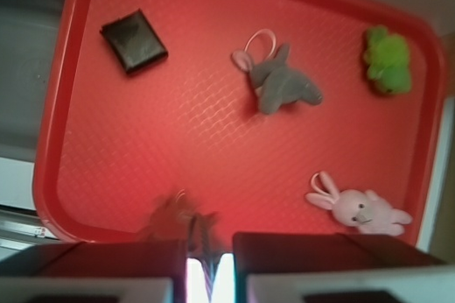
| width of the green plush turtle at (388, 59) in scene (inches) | 1.9 |
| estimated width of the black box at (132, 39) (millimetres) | 41 |
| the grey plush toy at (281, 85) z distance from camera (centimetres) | 24.7 |
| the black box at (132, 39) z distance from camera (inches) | 10.0 |
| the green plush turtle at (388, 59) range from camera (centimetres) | 29.2 |
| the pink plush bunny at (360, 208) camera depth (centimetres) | 29.0 |
